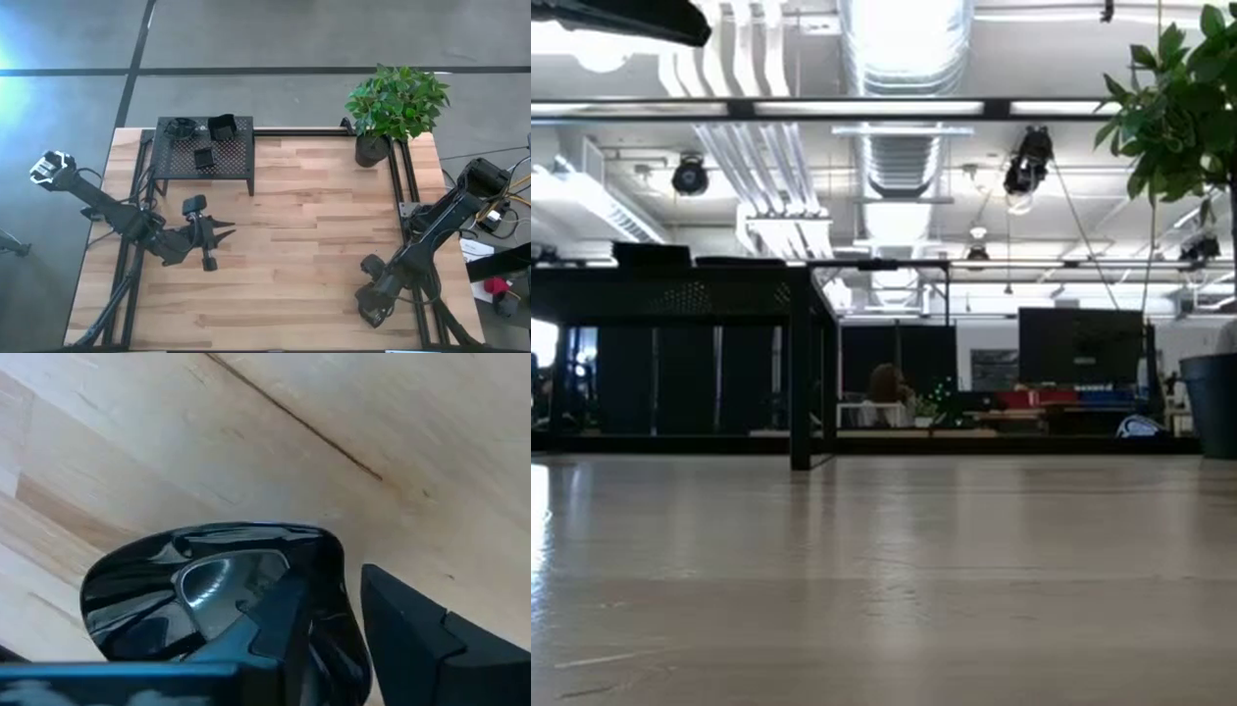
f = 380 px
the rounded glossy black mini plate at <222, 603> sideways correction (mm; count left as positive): 33
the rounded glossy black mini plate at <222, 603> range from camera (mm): 101
